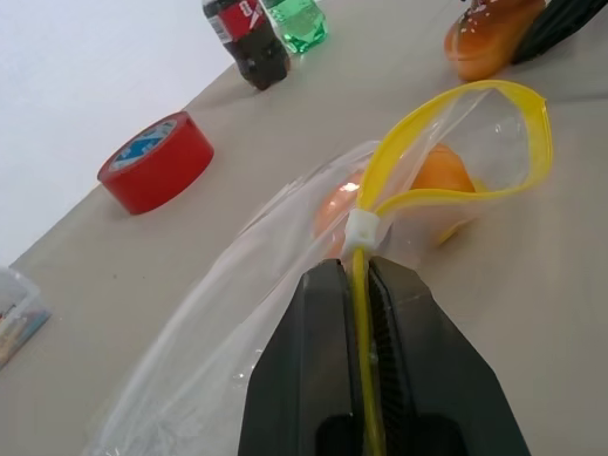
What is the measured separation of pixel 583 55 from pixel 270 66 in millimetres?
334

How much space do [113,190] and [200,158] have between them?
8.8cm

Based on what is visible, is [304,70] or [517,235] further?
[304,70]

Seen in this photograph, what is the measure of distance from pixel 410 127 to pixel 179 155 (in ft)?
1.08

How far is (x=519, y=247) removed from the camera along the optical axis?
7.10 inches

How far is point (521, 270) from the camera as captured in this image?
17.2 centimetres

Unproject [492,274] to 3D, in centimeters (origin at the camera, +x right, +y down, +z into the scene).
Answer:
(7.3, 1.8, 17.7)

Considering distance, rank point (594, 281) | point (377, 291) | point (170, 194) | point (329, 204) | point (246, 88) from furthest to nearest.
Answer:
point (246, 88) > point (170, 194) > point (329, 204) > point (594, 281) > point (377, 291)

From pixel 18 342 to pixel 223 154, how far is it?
0.770 ft

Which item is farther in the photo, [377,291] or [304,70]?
[304,70]

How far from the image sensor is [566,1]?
25.6 centimetres

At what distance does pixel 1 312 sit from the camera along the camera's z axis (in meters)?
0.40

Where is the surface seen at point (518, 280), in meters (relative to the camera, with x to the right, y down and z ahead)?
(0.080, 0.020, 0.169)

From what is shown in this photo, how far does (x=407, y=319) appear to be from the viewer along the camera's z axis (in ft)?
0.23

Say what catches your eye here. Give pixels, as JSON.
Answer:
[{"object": "bag", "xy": [284, 288]}]

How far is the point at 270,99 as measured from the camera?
1.648ft

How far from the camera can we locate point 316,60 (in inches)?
20.54

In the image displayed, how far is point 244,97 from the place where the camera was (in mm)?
556
